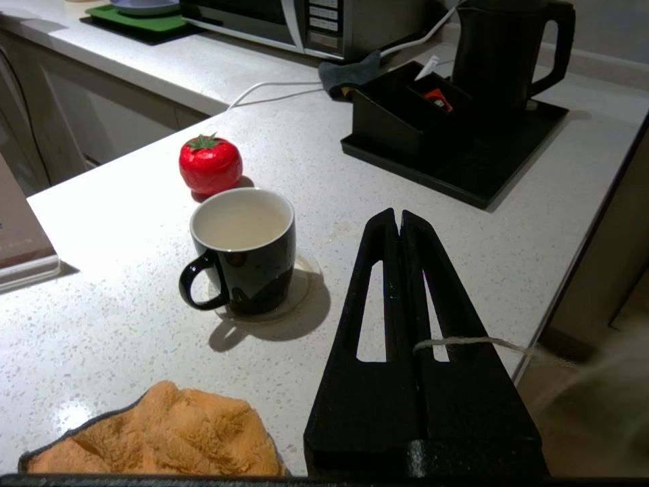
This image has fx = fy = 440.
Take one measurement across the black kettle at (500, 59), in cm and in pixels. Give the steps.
True size: about 19.1 cm
Opposite edges: (455, 59), (568, 59)
Size in pixels = 568 - 455 = 113 px
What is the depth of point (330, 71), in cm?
83.6
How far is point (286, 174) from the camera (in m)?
0.63
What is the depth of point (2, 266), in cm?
46.0
